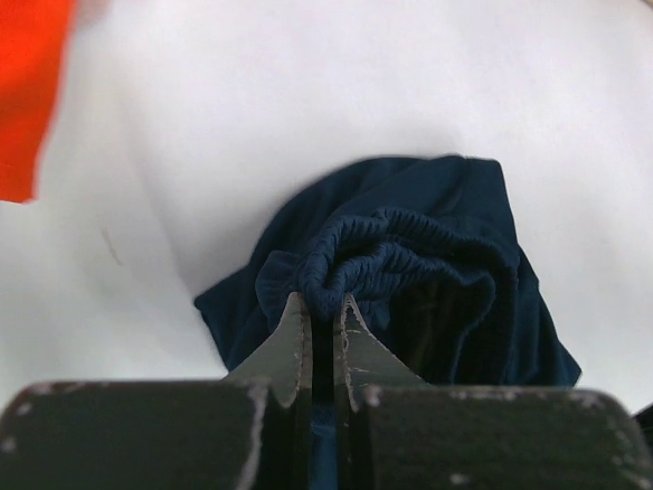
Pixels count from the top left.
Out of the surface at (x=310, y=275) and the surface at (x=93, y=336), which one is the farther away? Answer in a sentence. In this photo, of the surface at (x=310, y=275) and the surface at (x=93, y=336), the more distant one is the surface at (x=93, y=336).
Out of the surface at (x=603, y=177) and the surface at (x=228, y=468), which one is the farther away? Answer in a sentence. In this photo, of the surface at (x=603, y=177) and the surface at (x=228, y=468), the more distant one is the surface at (x=603, y=177).
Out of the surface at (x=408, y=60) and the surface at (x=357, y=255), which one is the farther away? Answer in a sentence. In this photo, of the surface at (x=408, y=60) and the surface at (x=357, y=255), the more distant one is the surface at (x=408, y=60).
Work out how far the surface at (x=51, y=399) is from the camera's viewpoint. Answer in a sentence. The z-distance from the camera to the surface at (x=51, y=399) is 3 cm.
